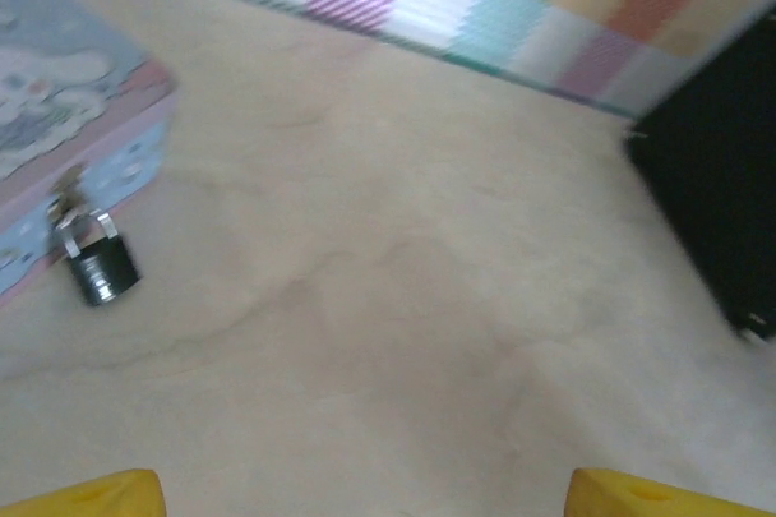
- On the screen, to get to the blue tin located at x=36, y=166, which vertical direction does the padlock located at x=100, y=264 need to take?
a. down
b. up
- b
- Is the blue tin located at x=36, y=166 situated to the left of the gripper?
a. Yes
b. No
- a
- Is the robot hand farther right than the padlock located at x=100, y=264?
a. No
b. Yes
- b
